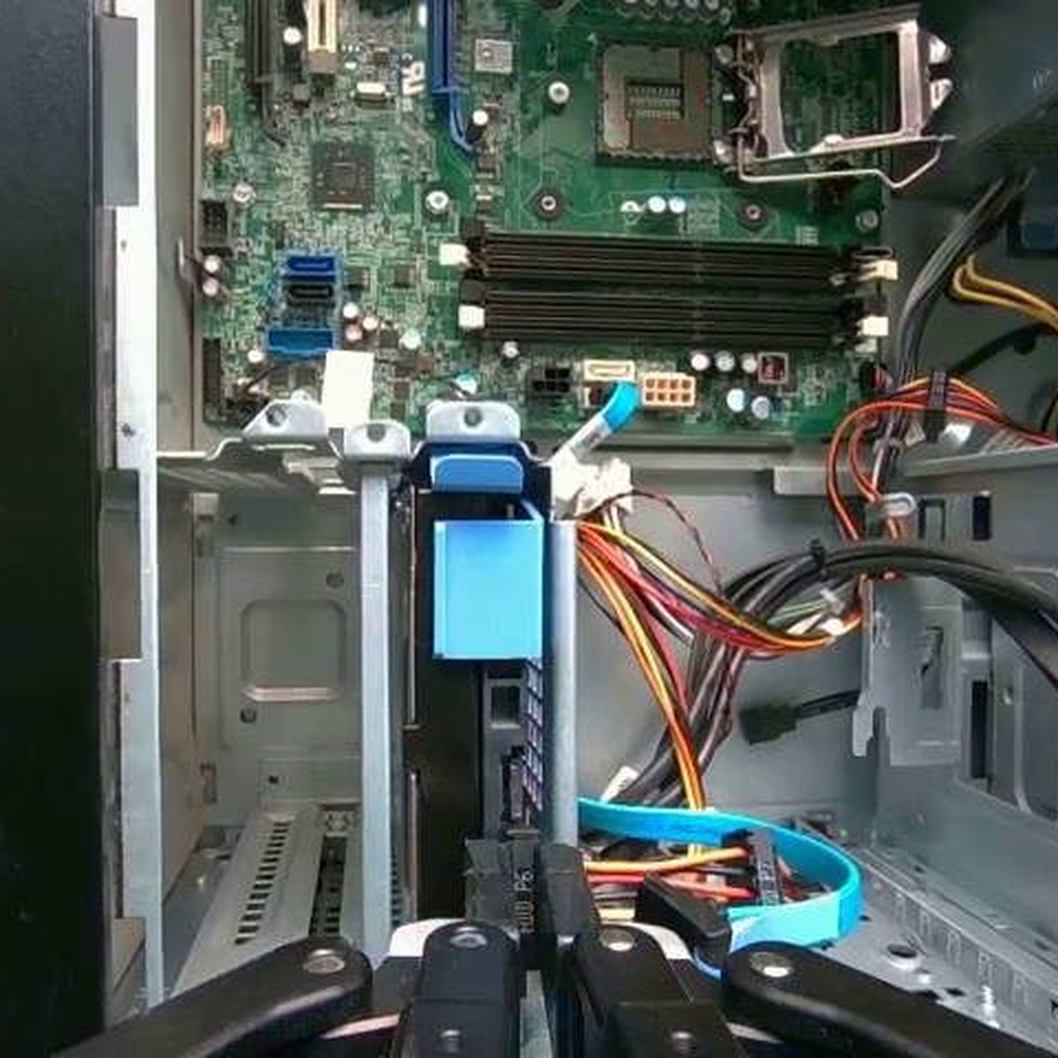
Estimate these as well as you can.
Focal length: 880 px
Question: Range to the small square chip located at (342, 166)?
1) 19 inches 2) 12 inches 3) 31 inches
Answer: 2) 12 inches

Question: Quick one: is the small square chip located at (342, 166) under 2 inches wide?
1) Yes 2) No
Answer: 1) Yes

